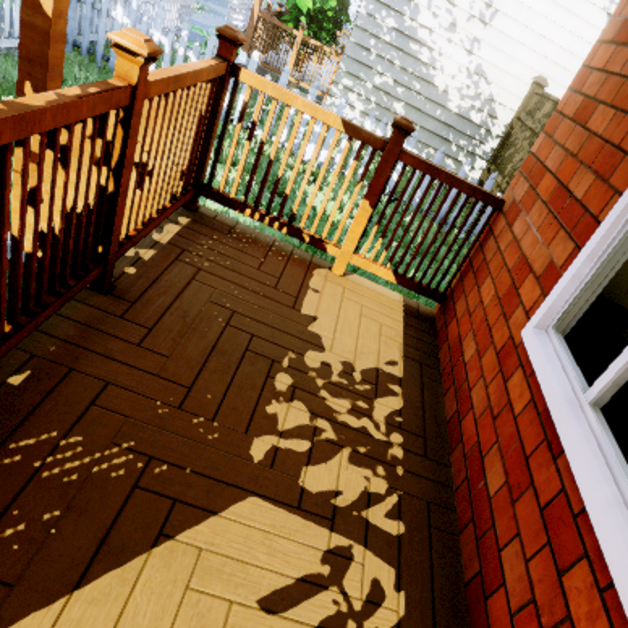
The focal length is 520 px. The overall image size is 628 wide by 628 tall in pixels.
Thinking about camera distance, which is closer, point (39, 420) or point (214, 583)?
point (214, 583)

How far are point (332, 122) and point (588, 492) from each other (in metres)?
2.64

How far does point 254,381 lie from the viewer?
8.03 feet

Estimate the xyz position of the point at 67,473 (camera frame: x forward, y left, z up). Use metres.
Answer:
(1.71, 0.80, -0.53)

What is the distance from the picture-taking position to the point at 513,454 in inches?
76.6

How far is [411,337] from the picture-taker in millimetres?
3421

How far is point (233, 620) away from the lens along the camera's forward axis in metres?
1.47

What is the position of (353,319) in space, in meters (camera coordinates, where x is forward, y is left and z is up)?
(3.32, -0.26, -0.06)

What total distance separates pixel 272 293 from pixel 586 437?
6.71ft

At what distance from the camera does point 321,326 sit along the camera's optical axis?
122 inches

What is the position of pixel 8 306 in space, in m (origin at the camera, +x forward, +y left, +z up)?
(1.89, 1.03, 0.01)

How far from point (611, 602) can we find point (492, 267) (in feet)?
7.15

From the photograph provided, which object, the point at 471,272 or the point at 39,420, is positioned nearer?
the point at 39,420

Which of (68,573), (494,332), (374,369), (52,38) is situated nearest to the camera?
(68,573)

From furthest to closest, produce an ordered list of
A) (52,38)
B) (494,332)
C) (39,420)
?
1. (52,38)
2. (494,332)
3. (39,420)

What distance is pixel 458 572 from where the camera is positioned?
1.91 meters

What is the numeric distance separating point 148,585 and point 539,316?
5.94 ft

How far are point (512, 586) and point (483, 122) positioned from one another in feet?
34.9

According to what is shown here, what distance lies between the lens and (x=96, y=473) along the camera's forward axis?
1.74 m

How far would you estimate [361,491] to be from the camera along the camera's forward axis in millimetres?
2095

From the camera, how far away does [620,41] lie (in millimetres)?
2711

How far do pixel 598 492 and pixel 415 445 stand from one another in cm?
116

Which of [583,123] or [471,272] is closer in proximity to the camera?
[583,123]
